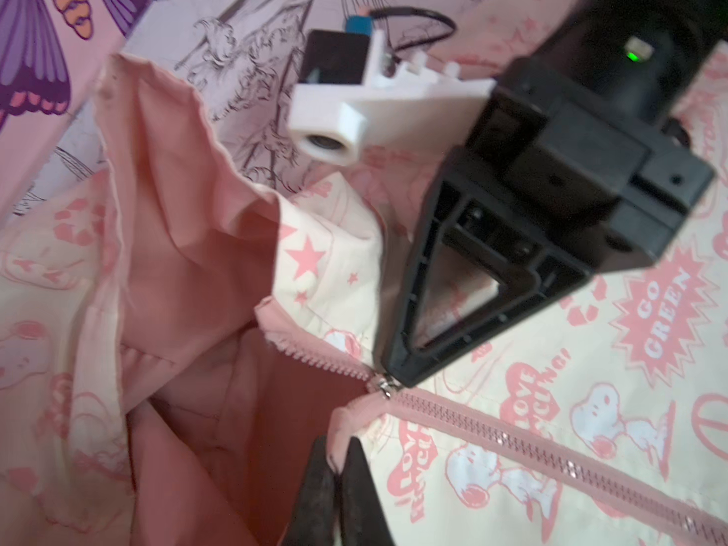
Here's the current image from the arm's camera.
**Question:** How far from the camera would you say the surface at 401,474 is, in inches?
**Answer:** 6.9 in

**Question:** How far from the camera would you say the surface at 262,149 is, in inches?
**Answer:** 9.2 in

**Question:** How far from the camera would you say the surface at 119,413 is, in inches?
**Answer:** 5.9 in

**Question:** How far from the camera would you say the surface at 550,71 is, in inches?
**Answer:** 4.2 in

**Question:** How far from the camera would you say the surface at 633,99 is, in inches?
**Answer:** 4.7 in

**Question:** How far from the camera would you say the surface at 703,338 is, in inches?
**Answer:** 7.9 in

